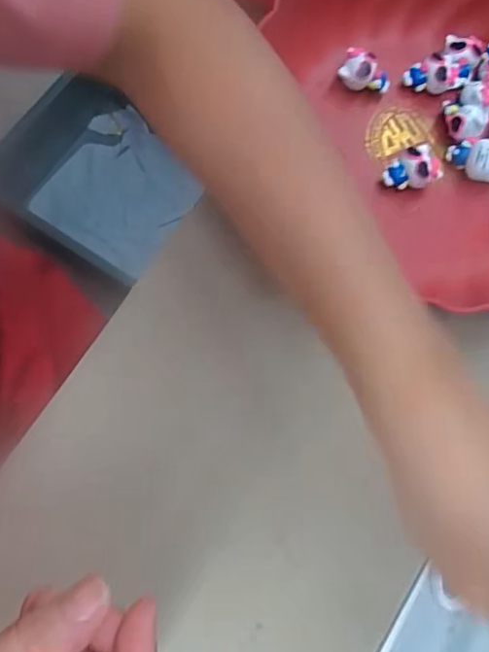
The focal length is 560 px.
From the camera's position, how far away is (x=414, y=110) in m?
0.378

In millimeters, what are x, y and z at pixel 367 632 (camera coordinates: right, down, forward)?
(61, 151, 298)

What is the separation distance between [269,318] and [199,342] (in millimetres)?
42

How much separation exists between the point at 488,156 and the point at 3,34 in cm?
28.9

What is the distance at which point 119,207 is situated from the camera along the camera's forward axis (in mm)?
1075

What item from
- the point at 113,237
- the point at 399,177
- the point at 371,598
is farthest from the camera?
the point at 113,237

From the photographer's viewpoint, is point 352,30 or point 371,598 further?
point 352,30

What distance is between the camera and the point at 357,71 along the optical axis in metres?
0.355

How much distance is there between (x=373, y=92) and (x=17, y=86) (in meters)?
0.636

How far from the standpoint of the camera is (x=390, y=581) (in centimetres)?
29.9

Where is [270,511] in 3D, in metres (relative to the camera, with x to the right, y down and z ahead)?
(0.014, 0.098, 0.315)

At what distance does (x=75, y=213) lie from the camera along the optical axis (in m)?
1.049

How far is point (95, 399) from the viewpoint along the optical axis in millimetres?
317

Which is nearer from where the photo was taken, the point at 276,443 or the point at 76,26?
the point at 76,26

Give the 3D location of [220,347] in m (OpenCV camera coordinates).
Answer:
(-0.014, 0.011, 0.325)

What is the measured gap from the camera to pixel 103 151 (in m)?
1.104

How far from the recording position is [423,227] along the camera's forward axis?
35.6 cm

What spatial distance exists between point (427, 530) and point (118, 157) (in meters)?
1.044

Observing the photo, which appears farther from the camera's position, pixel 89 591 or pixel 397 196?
pixel 397 196

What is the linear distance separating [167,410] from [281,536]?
3.54 inches

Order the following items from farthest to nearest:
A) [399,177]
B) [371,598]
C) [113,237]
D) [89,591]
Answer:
1. [113,237]
2. [399,177]
3. [371,598]
4. [89,591]

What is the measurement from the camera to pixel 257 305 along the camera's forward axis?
32.3 centimetres

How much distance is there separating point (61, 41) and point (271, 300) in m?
0.171
